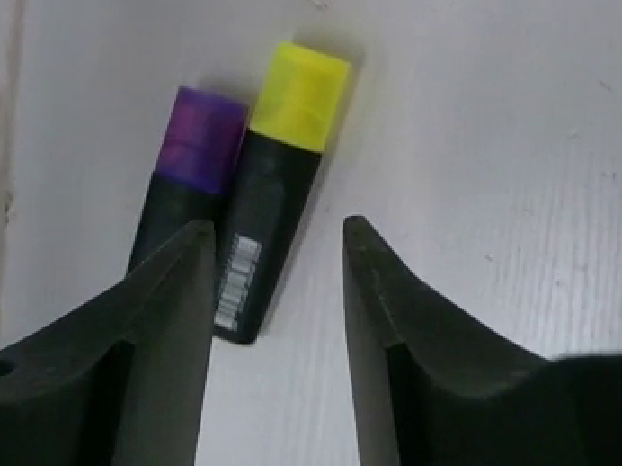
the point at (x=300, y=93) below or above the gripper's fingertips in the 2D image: above
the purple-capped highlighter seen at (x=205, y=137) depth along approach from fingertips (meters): 0.076
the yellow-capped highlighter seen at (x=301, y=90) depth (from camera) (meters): 0.236
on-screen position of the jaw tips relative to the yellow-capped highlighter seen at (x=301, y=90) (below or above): below
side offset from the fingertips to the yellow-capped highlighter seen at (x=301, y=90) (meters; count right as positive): +0.005
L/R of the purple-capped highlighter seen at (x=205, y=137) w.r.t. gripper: left
